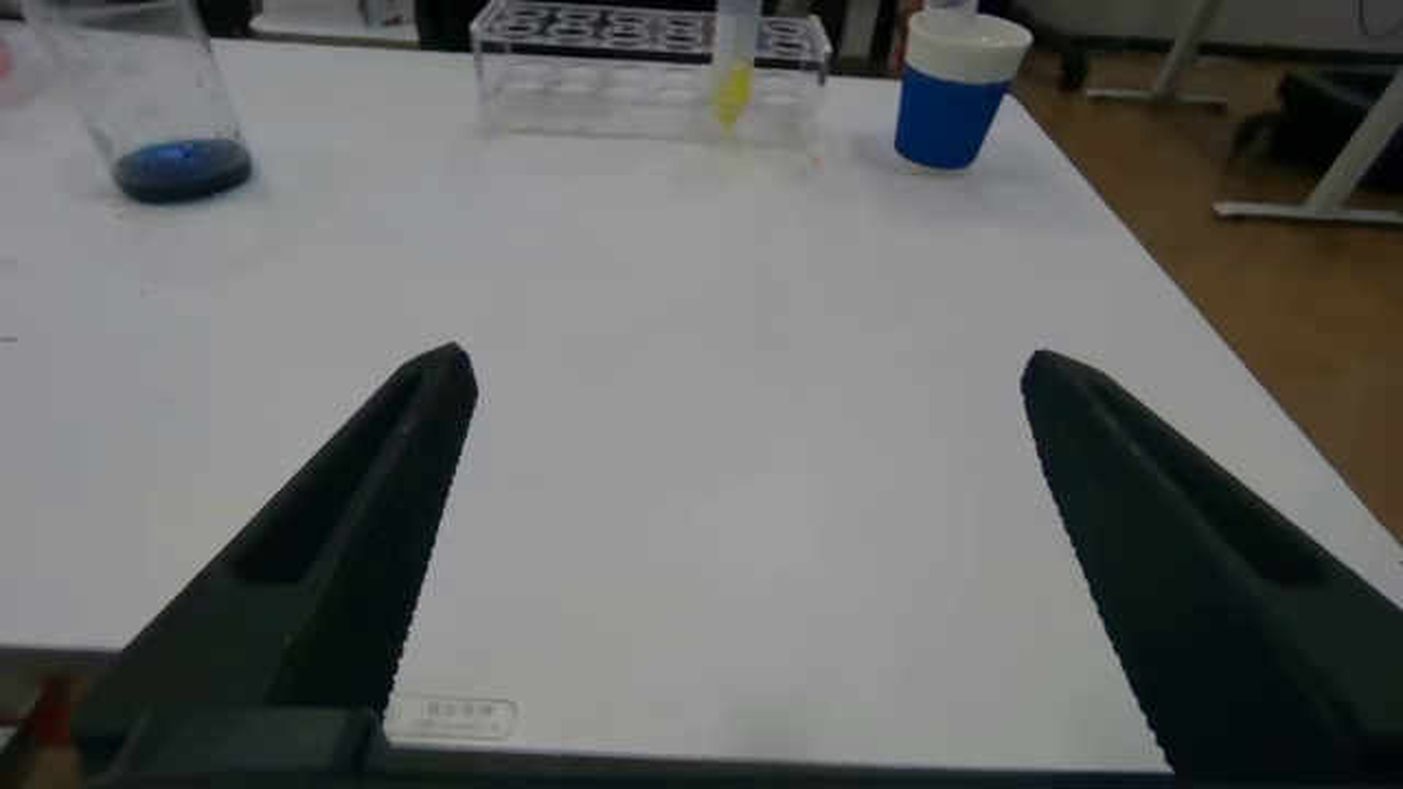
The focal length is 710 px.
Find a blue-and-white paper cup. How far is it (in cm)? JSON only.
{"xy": [967, 51], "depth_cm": 43.3}
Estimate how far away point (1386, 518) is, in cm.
125.1
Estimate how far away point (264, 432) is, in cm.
29.1
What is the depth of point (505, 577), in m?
0.247
